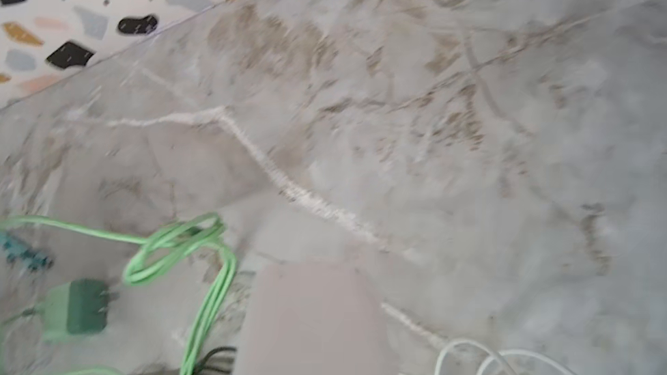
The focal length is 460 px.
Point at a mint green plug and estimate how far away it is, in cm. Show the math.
Pixel: (74, 309)
Edge pixels: (40, 312), (106, 307)
Span in the image = √((106 − 40)² + (312 − 307)²) = 66 px
Actual span ≈ 5.6 cm
Depth = focal length × actual span ÷ span in the image = 460 × 5.6 ÷ 66 = 39.0 cm
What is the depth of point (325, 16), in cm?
38.1
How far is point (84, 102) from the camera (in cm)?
49.5
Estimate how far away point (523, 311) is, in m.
0.26
